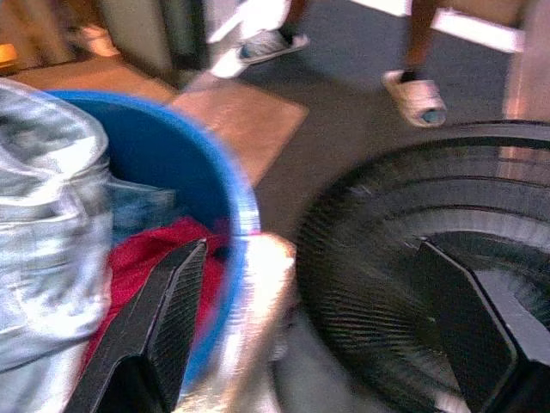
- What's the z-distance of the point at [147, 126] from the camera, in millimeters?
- ~327 mm.
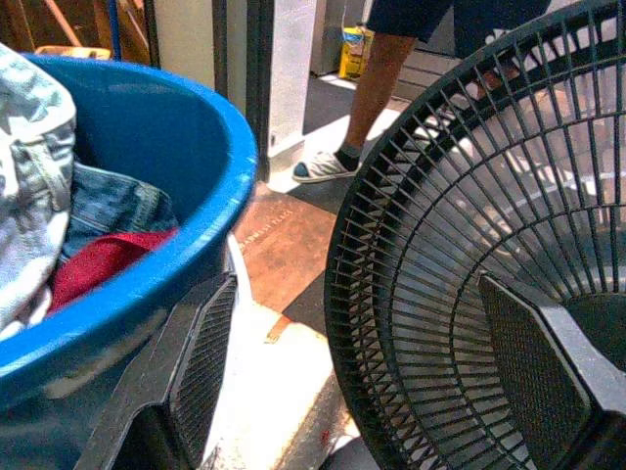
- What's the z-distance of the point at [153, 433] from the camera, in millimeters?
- ~67 mm.
